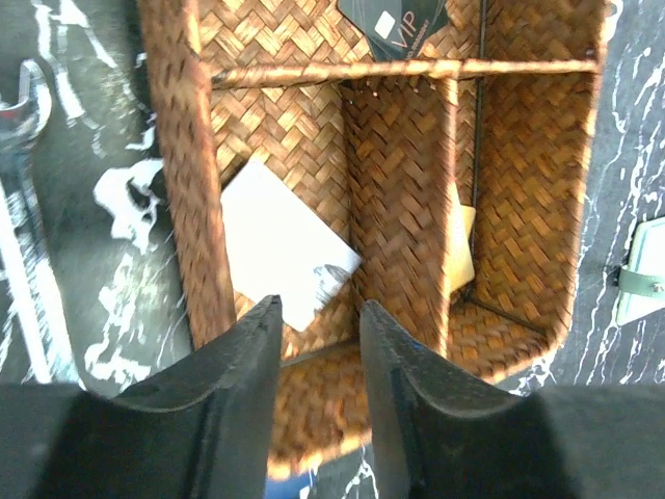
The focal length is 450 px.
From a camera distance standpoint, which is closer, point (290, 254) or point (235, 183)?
point (235, 183)

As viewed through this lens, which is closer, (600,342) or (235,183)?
(235,183)

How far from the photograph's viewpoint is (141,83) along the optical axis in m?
0.19

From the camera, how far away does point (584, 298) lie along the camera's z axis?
40.6 cm

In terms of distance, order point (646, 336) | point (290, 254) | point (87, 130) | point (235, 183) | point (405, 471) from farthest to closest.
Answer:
point (646, 336) → point (290, 254) → point (235, 183) → point (87, 130) → point (405, 471)

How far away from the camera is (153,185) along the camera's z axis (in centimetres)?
20.0

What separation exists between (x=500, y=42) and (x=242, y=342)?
239 mm

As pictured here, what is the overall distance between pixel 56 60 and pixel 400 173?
0.482 feet

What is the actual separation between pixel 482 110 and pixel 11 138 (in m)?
0.24

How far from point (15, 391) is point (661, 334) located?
62.6 cm

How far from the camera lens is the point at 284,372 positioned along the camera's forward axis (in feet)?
0.80

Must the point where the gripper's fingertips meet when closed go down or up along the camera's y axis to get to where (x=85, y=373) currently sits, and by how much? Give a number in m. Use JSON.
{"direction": "down", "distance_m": 0.039}

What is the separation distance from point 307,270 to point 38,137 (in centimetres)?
13.7

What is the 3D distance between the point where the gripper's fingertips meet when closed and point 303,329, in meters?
0.11

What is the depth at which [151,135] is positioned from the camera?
19.4 centimetres

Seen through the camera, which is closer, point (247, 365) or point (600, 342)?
point (247, 365)

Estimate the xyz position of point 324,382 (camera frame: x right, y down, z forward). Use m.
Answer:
(-0.004, 0.069, 0.234)

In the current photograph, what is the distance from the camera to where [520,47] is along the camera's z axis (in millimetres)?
246

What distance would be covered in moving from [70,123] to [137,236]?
0.05 meters

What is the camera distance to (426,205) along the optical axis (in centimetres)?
19.6

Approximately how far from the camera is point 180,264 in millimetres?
213

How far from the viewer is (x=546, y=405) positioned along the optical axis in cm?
3.3

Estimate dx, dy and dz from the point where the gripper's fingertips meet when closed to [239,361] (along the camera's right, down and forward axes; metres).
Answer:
(-0.014, 0.003, -0.060)

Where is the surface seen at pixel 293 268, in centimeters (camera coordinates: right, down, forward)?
(-2.1, 1.0, 24.1)

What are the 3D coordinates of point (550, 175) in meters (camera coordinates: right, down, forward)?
(0.117, -0.040, 0.243)

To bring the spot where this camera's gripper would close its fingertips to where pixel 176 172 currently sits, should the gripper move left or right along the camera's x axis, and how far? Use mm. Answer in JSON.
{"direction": "left", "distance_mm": 57}

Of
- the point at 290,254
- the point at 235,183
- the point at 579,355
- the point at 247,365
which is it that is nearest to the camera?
the point at 247,365
